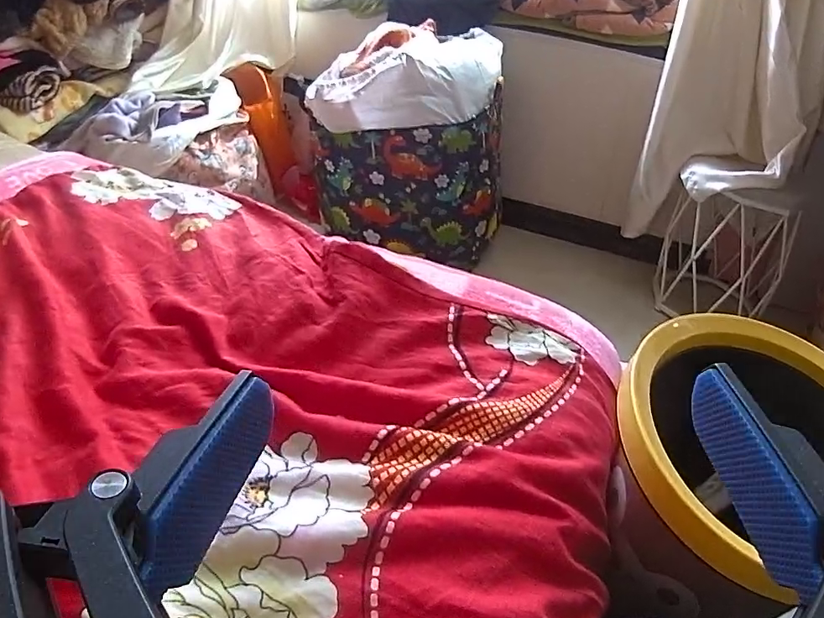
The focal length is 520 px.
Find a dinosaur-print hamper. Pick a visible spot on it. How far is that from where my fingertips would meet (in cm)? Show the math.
Where the fingertips would meet: at (475, 372), depth ~ 13.1 cm
Dinosaur-print hamper: at (409, 190), depth ~ 124.9 cm
Ahead = object depth - fingertip depth = 124.9 - 13.1 = 111.8 cm
Right of the fingertips ~ -16.3 cm
Down from the fingertips ~ -14.9 cm
Total distance = sqrt(ahead**2 + right**2 + down**2) = sqrt(111.8**2 + (-16.3)**2 + (-14.9)**2) = 114.0 cm
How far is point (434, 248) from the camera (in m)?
1.34
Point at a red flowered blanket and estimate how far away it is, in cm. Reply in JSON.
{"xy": [409, 549], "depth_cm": 22.2}
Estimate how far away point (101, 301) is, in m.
0.33
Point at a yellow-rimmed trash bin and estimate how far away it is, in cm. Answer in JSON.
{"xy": [697, 576], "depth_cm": 24.2}
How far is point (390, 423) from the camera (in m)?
0.30
